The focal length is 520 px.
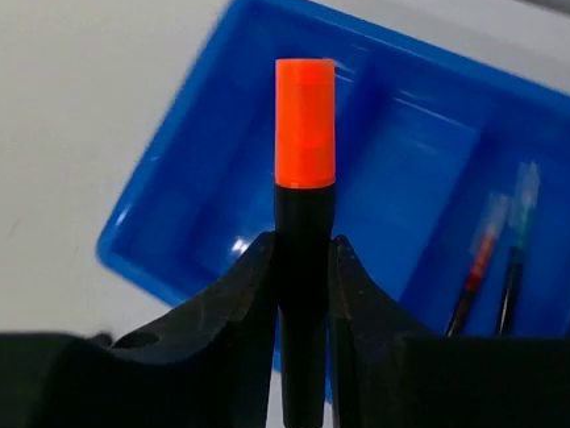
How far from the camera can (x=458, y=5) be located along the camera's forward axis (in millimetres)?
369

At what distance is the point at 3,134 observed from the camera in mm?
466

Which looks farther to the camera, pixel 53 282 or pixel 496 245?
pixel 53 282

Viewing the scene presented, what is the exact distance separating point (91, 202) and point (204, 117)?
14.6 cm

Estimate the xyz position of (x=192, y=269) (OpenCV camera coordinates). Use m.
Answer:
(-0.066, 0.039, 0.381)

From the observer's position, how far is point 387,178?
14.07 inches

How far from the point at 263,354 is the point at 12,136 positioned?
0.466m

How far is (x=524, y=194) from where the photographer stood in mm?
325

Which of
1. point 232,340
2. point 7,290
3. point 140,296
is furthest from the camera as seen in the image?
point 7,290

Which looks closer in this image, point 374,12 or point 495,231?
point 495,231

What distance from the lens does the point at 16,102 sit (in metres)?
0.469

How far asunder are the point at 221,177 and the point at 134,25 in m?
0.168

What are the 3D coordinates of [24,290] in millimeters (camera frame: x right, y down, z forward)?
(-207, 60, 431)

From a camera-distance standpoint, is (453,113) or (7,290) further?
(7,290)

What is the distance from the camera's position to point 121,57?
0.446 m

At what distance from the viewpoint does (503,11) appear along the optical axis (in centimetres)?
35.9

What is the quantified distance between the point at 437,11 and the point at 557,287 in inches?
8.46

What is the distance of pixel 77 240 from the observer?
42.5cm

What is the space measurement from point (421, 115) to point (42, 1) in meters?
0.368

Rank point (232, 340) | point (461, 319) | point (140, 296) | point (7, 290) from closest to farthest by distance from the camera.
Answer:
point (232, 340), point (461, 319), point (140, 296), point (7, 290)

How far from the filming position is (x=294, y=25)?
1.083 feet

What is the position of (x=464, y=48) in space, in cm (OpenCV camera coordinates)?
(13.1, -12.2, 36.3)

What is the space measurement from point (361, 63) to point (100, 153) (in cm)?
23.4
